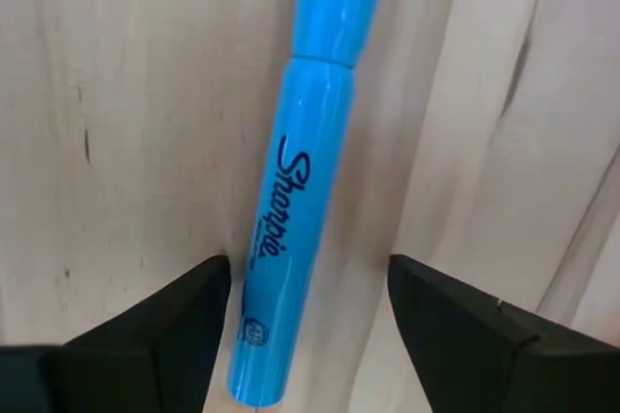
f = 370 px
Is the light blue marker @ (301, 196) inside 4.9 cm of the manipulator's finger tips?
Yes.

